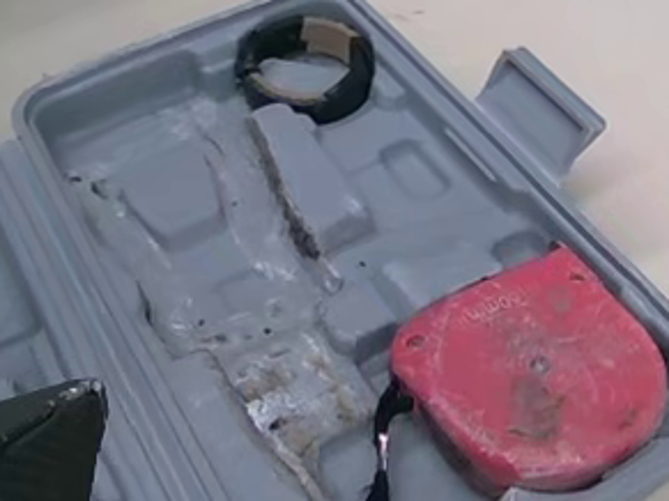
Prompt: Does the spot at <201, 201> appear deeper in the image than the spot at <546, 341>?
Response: Yes

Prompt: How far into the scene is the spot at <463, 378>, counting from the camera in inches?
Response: 8.3 in

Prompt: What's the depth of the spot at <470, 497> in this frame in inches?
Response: 8.0 in

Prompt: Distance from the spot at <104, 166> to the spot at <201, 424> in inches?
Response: 4.1 in

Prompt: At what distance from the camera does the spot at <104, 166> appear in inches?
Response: 11.1 in

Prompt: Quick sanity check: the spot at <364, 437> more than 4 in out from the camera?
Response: Yes

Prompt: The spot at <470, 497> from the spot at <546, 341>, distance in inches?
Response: 1.7 in

